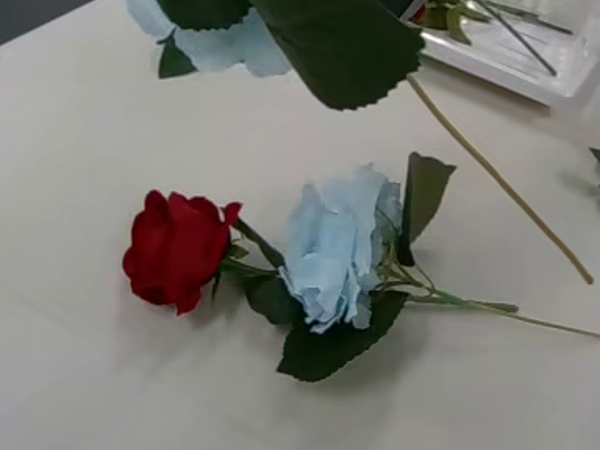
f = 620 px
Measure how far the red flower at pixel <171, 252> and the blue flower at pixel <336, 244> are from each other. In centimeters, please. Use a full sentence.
From the red flower at pixel <171, 252> to the blue flower at pixel <336, 244> it is 10.9 centimeters.
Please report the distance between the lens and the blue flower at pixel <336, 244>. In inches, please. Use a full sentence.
The distance from the camera to the blue flower at pixel <336, 244> is 16.0 inches.
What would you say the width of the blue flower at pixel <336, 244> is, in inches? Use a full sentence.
For the blue flower at pixel <336, 244>, the width is 2.7 inches.
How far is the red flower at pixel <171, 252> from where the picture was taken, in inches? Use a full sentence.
From the viewpoint of this photo, the red flower at pixel <171, 252> is 15.9 inches away.
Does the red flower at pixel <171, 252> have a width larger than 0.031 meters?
Yes
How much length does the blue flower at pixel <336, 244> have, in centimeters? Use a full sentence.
The maximum extent of the blue flower at pixel <336, 244> is roughly 11.8 centimeters.
